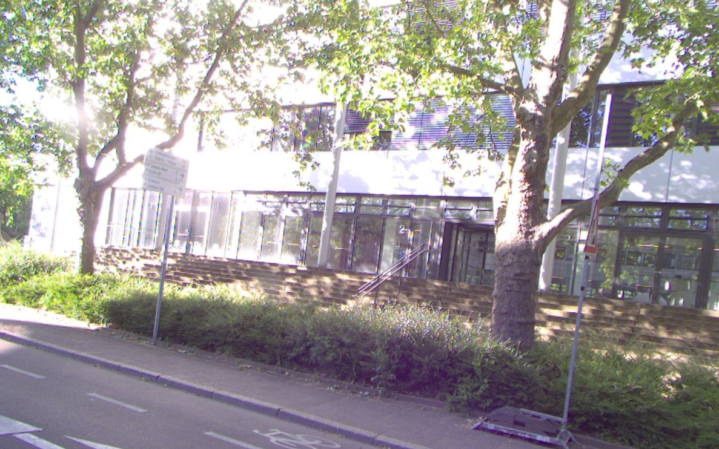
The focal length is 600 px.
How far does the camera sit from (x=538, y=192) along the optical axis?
8884 millimetres

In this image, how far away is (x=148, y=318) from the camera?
11.7m

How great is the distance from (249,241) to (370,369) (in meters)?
20.2

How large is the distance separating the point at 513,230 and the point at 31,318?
10.1 metres

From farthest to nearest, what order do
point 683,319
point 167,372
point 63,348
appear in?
point 683,319
point 63,348
point 167,372

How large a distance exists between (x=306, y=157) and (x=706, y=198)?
12.8m

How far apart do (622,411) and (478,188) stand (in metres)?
15.4

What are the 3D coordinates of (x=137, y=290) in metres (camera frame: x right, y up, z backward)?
(-4.74, -1.35, -12.48)

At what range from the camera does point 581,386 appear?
25.5ft

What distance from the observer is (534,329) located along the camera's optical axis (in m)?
8.76

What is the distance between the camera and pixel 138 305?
12.1m

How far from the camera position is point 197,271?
21.3 meters

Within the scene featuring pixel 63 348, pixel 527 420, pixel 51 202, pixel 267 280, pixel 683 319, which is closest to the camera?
pixel 527 420

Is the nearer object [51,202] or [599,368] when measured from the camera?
[599,368]

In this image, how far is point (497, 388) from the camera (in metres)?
8.06

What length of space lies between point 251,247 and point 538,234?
21.1 metres

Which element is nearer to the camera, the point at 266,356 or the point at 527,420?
the point at 527,420

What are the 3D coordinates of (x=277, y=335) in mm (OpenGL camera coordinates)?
(-1439, -1872, -10263)

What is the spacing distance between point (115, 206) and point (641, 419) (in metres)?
31.1

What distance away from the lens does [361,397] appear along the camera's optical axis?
859 cm

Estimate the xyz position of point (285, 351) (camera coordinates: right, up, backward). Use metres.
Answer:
(-1.25, -2.06, -9.88)

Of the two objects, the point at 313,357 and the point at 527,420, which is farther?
the point at 313,357

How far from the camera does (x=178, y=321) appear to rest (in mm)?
11353
